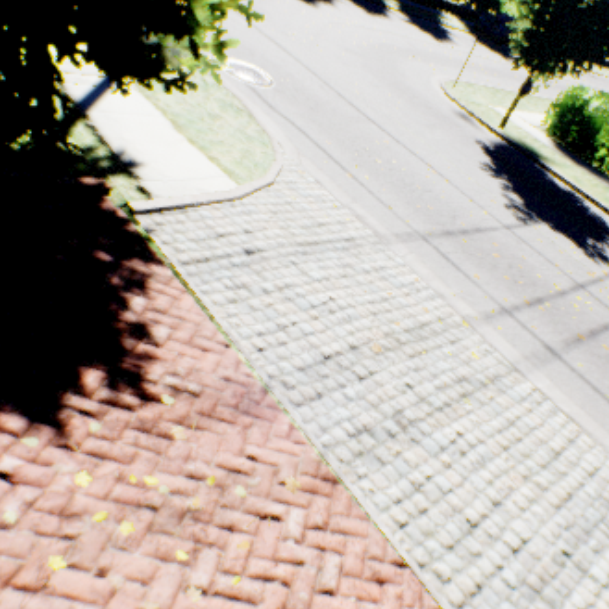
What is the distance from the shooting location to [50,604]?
3.41 metres

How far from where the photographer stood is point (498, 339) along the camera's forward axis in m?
7.70

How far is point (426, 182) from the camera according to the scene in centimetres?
1128

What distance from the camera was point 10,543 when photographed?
11.7 ft

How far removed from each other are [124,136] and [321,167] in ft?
10.6

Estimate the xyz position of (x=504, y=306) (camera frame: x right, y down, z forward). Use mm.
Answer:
(2979, 11, 8470)

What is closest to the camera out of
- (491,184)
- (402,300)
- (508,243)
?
(402,300)

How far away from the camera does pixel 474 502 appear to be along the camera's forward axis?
5.36 metres

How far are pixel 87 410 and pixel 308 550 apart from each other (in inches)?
73.9

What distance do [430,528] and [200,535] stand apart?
199 centimetres

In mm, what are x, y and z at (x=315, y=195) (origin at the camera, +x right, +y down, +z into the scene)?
(212, -1695, 9011)

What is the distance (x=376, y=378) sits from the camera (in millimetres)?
6206

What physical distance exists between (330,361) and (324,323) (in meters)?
0.59

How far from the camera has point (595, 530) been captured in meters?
5.54

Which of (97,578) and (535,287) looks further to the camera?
(535,287)

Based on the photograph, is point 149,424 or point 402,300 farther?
point 402,300

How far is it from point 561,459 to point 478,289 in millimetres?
3057

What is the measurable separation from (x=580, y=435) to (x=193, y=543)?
4704 mm

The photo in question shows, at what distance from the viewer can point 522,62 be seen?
16.6 metres

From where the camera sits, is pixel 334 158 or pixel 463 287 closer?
pixel 463 287

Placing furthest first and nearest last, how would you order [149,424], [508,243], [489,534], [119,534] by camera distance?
1. [508,243]
2. [489,534]
3. [149,424]
4. [119,534]

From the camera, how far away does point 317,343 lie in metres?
6.33

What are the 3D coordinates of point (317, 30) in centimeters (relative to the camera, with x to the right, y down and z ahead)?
(46, -853, 1791)
